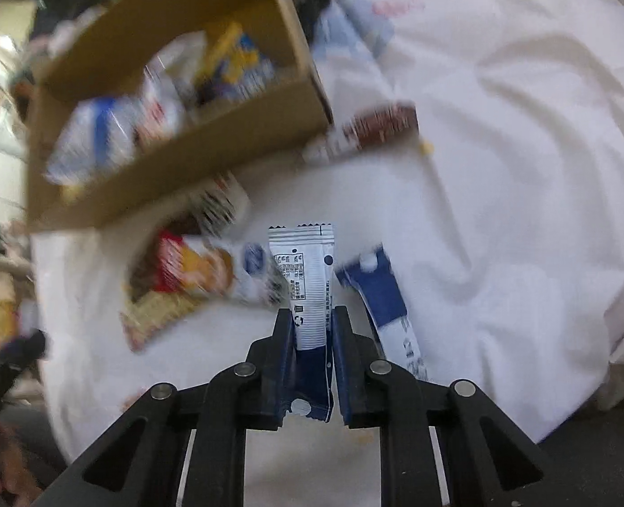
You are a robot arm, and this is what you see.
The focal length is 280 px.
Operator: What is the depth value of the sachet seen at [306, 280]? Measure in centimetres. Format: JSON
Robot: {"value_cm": 11.1}
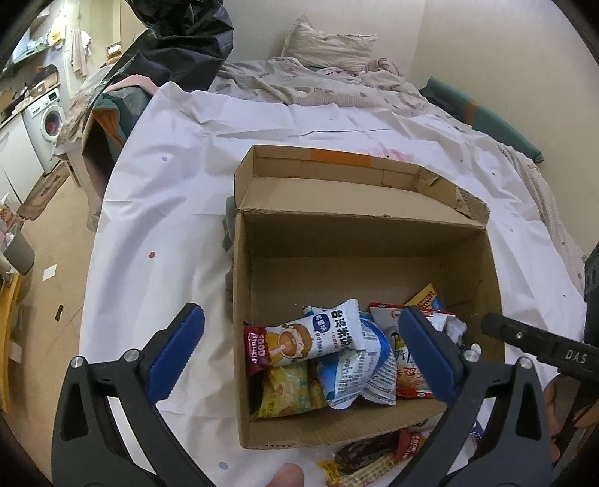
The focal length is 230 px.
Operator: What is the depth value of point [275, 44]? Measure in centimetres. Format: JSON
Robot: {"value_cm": 103.8}
